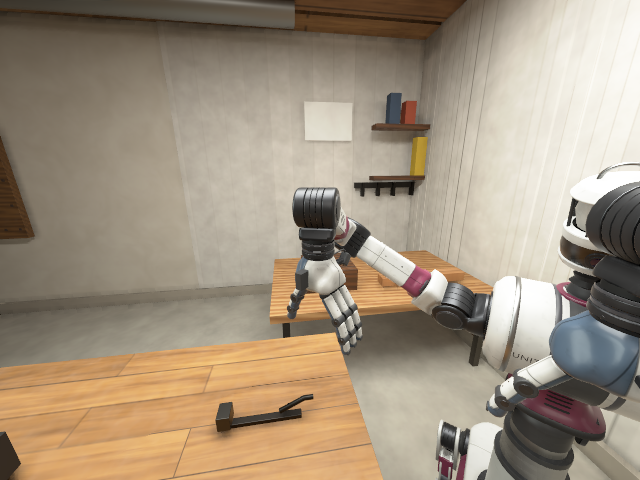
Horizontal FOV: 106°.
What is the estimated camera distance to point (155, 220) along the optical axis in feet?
9.214

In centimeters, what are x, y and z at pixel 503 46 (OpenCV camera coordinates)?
(135.0, -142.3, 177.3)

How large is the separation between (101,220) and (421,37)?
4105 mm

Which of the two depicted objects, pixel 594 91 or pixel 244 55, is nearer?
pixel 594 91

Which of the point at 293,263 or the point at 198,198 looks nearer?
the point at 293,263

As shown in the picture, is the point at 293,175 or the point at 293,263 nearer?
the point at 293,263

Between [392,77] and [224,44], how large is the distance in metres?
1.824

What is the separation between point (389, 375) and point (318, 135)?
8.186 feet

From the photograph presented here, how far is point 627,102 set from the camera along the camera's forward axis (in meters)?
1.156

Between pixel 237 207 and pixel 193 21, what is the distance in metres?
1.718

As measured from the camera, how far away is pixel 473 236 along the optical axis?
7.043 feet

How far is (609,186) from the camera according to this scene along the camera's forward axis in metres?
0.394

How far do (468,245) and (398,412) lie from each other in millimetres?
1509

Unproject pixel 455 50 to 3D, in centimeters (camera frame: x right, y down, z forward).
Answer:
(126.5, -176.9, 225.1)

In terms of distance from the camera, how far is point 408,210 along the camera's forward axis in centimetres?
322.0

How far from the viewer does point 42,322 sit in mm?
2633

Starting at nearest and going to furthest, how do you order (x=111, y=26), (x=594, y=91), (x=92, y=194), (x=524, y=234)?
(x=594, y=91) < (x=524, y=234) < (x=111, y=26) < (x=92, y=194)

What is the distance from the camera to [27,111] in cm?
236.7

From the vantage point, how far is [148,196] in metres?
2.729

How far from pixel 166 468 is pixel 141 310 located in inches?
108.87

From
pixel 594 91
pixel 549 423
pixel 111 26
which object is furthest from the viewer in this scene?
pixel 111 26

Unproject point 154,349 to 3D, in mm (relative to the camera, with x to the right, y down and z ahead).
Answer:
(-1520, 1005, 2214)

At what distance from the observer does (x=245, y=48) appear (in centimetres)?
247.3
